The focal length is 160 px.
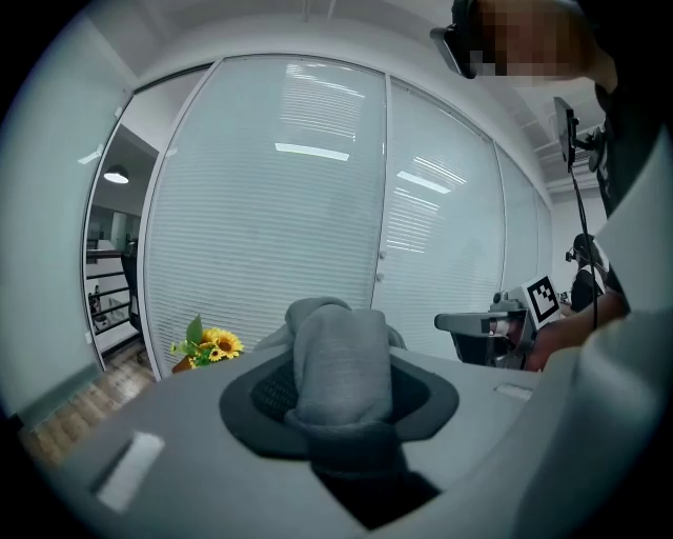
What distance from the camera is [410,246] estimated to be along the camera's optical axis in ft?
2.369

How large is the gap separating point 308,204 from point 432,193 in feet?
2.177

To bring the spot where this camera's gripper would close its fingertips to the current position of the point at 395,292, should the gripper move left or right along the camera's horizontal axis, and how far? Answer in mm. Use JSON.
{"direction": "right", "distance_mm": 276}

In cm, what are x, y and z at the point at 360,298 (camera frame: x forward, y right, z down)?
(69.1, 10.8, 13.7)

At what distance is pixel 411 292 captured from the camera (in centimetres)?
73.9

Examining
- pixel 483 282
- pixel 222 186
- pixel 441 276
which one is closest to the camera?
pixel 222 186

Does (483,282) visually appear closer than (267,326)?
No

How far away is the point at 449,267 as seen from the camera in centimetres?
78.7

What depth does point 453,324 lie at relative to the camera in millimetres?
194

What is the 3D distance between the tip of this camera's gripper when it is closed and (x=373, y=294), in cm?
60.9

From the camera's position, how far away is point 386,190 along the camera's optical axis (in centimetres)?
67.5

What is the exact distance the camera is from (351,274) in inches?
26.62

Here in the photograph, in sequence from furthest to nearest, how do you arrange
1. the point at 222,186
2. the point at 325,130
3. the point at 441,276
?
the point at 441,276 > the point at 325,130 > the point at 222,186

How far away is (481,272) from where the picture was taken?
86.3 centimetres

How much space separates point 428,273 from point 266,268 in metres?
0.772

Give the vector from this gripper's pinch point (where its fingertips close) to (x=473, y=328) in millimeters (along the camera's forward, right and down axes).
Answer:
(59, 181, 31)

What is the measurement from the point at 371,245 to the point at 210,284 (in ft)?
2.331

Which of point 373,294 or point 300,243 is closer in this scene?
point 300,243

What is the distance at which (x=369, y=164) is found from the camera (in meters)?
0.660

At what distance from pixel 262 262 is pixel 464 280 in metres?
1.114

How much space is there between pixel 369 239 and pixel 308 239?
10.36 inches

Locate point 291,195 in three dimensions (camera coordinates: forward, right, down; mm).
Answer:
(606, -180, -296)

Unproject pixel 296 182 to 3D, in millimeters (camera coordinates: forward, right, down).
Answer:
(605, -165, -353)

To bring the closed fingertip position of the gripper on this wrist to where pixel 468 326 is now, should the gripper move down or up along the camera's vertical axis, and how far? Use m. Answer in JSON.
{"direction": "down", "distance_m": 0.030}

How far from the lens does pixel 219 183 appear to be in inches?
21.21

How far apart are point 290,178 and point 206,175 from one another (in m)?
0.385

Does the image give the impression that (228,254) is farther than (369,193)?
No
